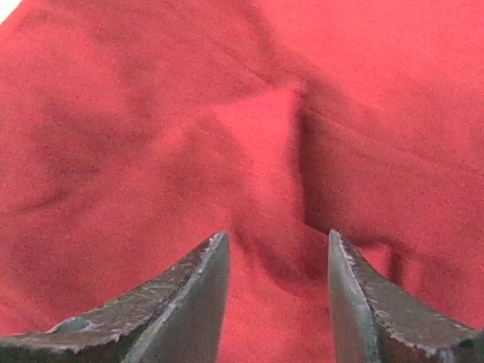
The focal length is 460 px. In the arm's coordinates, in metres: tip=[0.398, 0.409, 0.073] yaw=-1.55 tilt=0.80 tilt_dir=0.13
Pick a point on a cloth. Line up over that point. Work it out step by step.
Cloth: pixel (197, 76)
Where the gripper would land: (296, 221)
Error right in the image ≈ -0.043 m
Error up in the image ≈ 0.064 m
Image right, in the arm's axes = (cos(yaw), sin(yaw)) = (cos(-1.55), sin(-1.55)) = (0.021, -1.000)
Image up, in the arm's axes = (-sin(yaw), cos(yaw)) = (1.000, 0.021)
Move = error right × image right + error up × image up = -0.043 × (0.021, -1.000) + 0.064 × (1.000, 0.021) = (0.063, 0.044) m
New position = tip + move = (0.398, 0.409) + (0.063, 0.044) = (0.461, 0.453) m
Distance to move = √(0.063² + 0.044²) = 0.077 m
Lined up already (within 0.02 m)? 0.077 ≥ 0.02, so no
